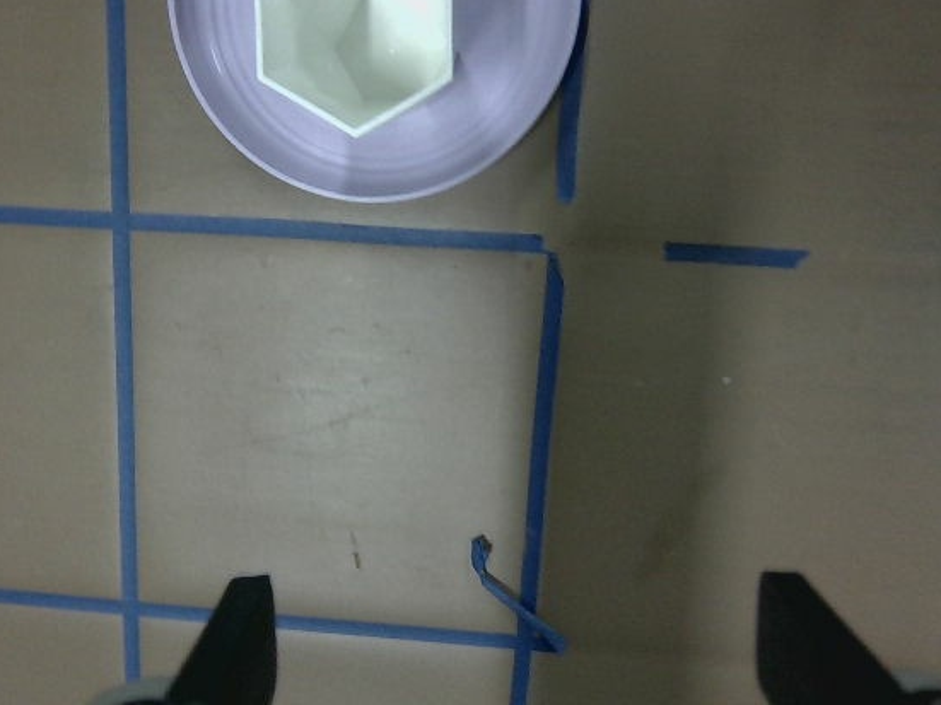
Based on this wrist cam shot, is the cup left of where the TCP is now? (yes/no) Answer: yes
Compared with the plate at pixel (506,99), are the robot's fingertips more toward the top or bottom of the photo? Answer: bottom
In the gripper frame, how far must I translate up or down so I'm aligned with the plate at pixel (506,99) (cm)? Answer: 13.2 up
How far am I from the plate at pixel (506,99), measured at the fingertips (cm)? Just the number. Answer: 28.4
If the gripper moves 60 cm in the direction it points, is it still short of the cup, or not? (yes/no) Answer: no
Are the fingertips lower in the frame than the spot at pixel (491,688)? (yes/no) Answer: no
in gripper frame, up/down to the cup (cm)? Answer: 16.7 up
